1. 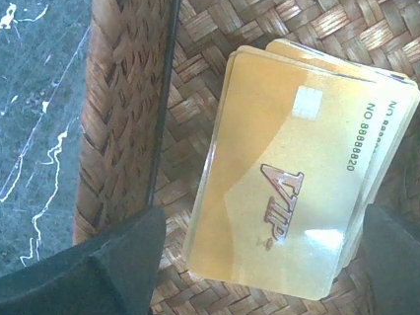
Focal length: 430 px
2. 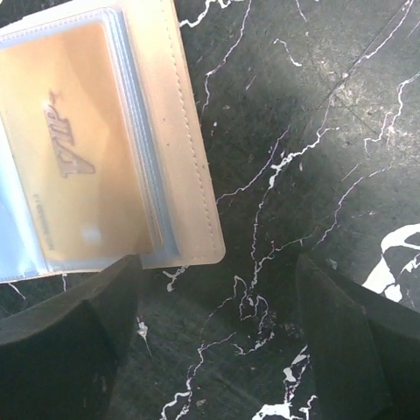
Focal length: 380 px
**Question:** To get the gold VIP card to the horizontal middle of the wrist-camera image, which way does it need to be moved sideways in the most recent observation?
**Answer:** right

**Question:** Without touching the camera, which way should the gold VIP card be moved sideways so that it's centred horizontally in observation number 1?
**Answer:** left

